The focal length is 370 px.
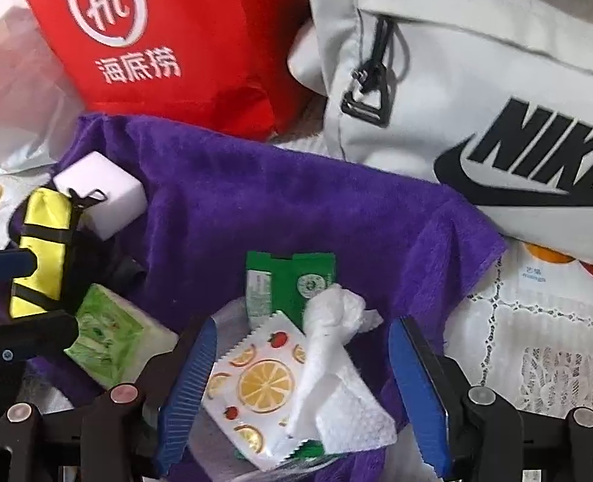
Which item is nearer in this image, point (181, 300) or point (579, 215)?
point (579, 215)

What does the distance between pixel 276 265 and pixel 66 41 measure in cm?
28.5

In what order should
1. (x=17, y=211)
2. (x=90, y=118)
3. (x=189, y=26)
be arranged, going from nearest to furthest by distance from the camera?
(x=189, y=26), (x=17, y=211), (x=90, y=118)

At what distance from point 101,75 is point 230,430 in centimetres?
31.5

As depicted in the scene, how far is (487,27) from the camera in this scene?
0.477ft

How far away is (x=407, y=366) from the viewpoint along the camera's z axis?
102 mm

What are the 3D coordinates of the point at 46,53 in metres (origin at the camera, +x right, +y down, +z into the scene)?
(-0.285, -0.208, 0.312)

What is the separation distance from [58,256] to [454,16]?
11.28 inches

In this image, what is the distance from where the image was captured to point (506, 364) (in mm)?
178

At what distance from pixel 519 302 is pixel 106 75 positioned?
0.38m

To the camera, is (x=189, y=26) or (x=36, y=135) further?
(x=36, y=135)

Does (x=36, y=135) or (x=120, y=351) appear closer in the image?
(x=120, y=351)

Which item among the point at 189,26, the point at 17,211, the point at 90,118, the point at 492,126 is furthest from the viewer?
the point at 90,118

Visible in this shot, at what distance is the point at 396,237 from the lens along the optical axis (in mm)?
219

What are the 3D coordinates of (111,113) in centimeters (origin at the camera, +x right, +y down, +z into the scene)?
(-17.7, -11.9, 30.9)

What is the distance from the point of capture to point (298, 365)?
182 millimetres

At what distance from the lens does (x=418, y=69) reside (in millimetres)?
176

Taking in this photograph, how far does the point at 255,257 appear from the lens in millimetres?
236

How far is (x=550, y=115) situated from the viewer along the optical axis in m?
0.15

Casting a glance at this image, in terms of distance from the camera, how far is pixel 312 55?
23.8 centimetres

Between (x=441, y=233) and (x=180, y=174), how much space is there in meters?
0.21

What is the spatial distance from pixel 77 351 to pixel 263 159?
0.18 metres

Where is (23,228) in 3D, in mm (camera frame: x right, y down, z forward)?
(-219, -8, 240)
